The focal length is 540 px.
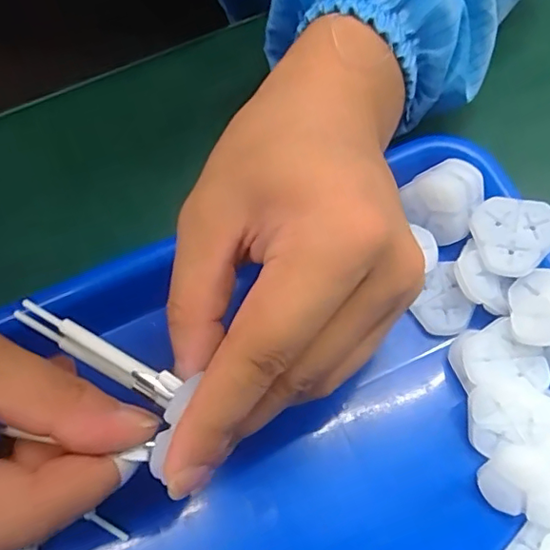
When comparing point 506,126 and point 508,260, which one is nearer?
point 508,260

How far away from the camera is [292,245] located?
0.156 meters

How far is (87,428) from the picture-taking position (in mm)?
168

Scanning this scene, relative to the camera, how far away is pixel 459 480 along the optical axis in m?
0.236

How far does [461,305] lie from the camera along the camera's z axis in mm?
250

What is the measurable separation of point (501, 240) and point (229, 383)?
0.151 metres

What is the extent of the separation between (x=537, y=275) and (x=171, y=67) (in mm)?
227

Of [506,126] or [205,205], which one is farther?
[506,126]

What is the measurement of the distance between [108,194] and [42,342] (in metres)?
0.145

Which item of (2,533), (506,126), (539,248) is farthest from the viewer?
(506,126)

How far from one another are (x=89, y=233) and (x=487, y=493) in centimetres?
24.2

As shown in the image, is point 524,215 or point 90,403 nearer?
point 90,403

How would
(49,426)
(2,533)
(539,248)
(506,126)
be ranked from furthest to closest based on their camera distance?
(506,126) > (539,248) > (49,426) > (2,533)

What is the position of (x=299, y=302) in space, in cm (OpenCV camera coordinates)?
(0.7, 0.8, 15.5)

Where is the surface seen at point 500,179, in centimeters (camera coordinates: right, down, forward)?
(10.8, -4.5, 25.8)

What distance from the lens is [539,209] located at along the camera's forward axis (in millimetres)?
240

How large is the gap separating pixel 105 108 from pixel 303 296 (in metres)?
0.216

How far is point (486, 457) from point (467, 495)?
0.021 meters

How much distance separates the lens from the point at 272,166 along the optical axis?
0.174 meters

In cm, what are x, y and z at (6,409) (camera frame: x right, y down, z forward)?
(-8.1, 4.1, 16.5)

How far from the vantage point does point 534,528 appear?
0.693ft

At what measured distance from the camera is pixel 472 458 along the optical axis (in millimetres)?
233

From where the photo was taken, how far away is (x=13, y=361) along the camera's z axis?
171 millimetres
